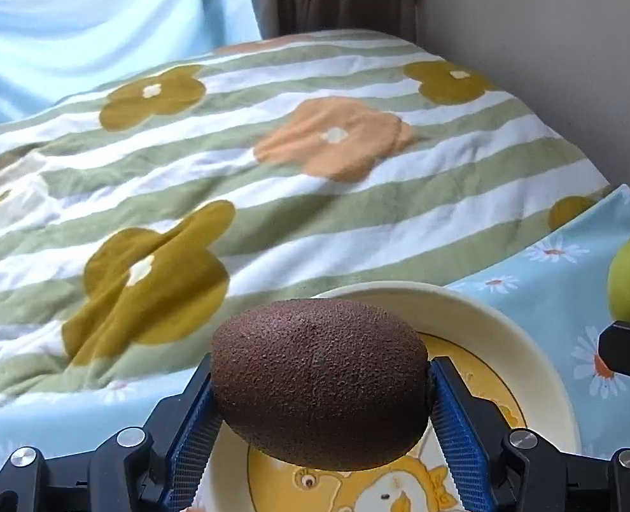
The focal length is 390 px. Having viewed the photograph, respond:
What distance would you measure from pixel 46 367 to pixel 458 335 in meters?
0.505

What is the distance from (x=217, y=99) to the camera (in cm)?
78.4

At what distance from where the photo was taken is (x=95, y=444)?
19.9 cm

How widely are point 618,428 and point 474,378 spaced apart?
12.1 cm

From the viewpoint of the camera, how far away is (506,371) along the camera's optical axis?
0.209 metres

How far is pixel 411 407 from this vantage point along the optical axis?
0.292 feet

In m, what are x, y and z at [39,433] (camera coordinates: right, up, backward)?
(-0.191, -0.120, -0.199)

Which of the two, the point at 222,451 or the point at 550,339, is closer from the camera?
the point at 222,451

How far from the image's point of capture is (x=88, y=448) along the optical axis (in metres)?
0.196

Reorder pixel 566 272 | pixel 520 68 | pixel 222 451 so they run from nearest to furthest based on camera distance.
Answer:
1. pixel 222 451
2. pixel 566 272
3. pixel 520 68

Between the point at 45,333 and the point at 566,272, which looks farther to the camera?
the point at 45,333

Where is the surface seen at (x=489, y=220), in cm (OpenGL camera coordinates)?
(26.1, 5.5, -54.4)

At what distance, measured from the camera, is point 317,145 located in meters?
0.670

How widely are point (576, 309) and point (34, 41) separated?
149.3cm

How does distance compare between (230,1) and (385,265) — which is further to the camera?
(230,1)

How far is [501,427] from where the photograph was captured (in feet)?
0.248

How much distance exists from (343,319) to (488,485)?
2.08 inches

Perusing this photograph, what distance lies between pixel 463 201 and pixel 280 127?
1.201 ft

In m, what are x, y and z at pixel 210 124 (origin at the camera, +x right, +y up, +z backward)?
(-0.210, 0.262, -0.733)

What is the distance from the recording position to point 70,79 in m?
1.041

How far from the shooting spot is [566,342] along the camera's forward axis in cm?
23.4

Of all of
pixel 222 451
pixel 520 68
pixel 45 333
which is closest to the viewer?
pixel 222 451

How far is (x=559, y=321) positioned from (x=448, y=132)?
53.0 cm
